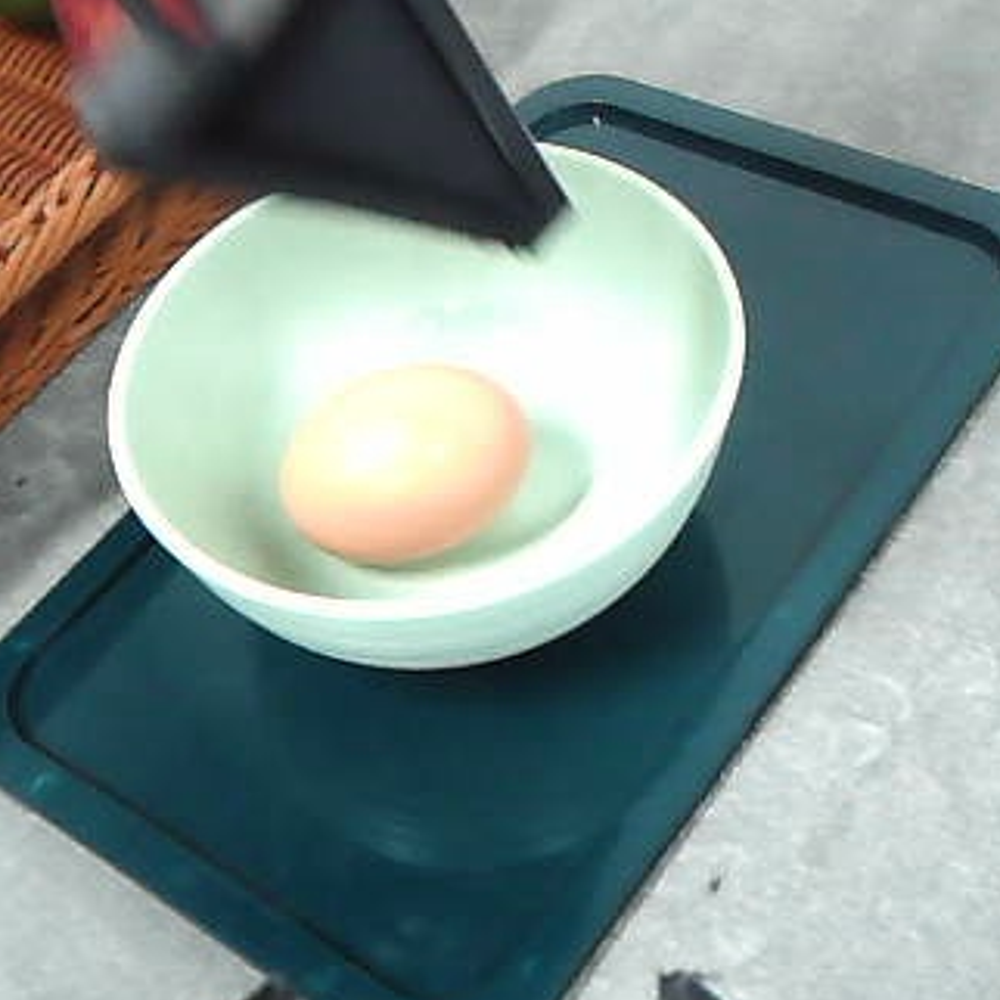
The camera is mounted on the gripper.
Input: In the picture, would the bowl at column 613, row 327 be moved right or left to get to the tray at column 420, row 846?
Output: left
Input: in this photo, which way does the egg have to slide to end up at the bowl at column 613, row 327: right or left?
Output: right
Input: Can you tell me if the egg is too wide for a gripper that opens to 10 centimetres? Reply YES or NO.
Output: NO
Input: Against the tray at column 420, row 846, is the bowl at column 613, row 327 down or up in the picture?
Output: up
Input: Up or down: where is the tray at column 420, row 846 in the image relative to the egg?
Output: down
